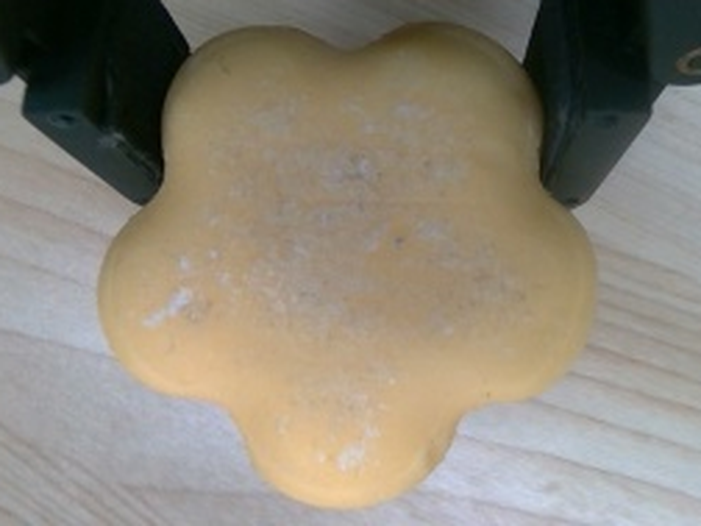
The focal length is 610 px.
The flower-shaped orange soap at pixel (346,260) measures 59 mm across.
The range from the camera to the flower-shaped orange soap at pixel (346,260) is 70 mm.
